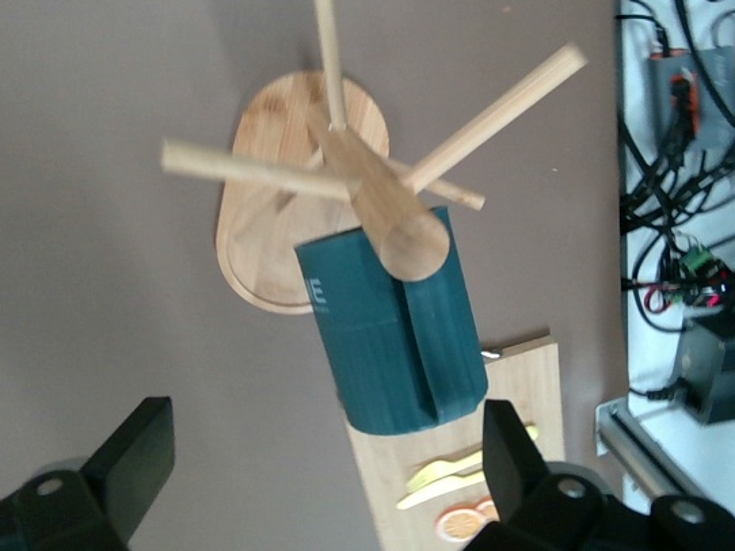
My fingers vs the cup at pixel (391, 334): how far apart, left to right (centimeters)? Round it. 2 cm right
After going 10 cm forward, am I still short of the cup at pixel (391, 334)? No
